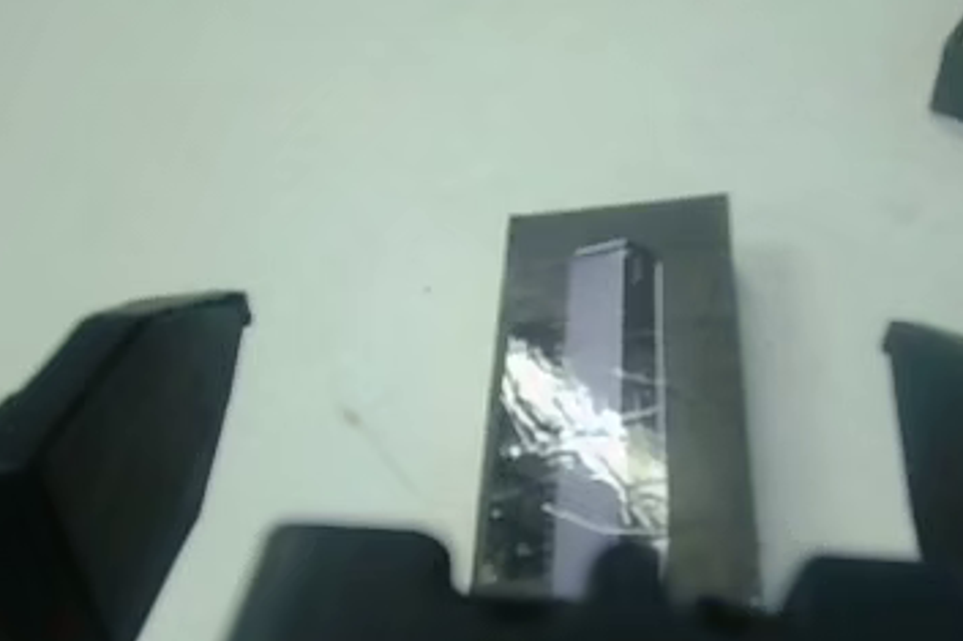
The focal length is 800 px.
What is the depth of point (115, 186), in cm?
28.3
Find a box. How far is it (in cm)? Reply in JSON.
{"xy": [617, 415], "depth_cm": 16.0}
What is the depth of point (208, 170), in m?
0.277
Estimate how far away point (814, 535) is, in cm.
16.8
